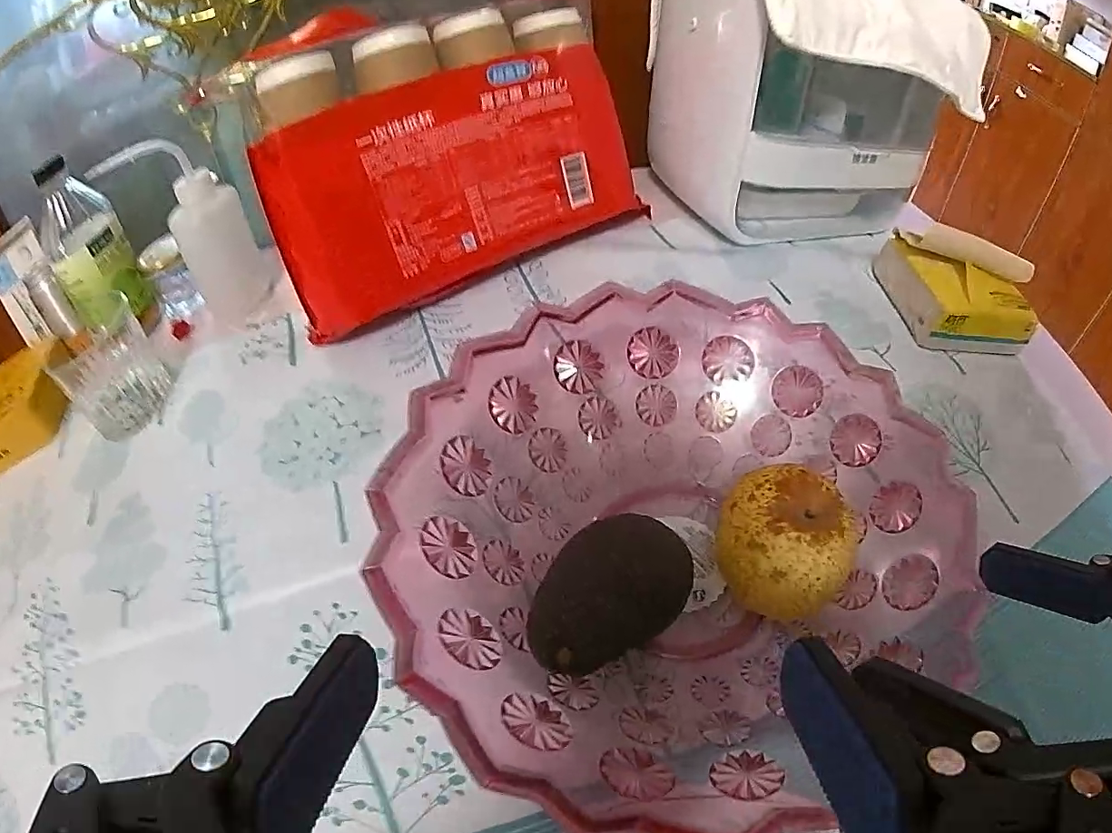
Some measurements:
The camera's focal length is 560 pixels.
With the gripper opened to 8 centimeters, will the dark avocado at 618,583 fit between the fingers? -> yes
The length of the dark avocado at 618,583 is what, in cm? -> 7.5
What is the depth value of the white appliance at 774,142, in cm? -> 33.6
